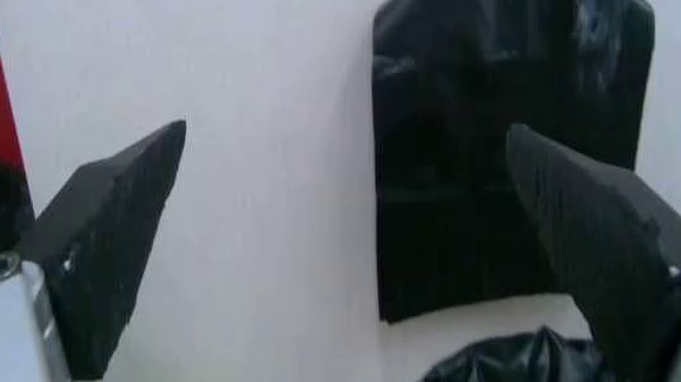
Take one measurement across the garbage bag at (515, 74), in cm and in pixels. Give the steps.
True size: about 31.0 cm
Edges: (372, 79), (648, 71)
Size in the image = sqrt((648 - 372)^2 + (79 - 71)^2) = 276 px
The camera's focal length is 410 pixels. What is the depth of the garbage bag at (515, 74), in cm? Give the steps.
Distance from the camera = focal length * true size / size in the image = 410 * 31.0 / 276 = 46.1 cm
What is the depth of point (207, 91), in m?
0.493
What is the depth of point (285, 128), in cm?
50.3
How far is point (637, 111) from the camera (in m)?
0.459
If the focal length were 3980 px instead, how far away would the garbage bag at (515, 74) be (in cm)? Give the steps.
Distance from the camera = focal length * true size / size in the image = 3980 * 31.0 / 276 = 447.0 cm
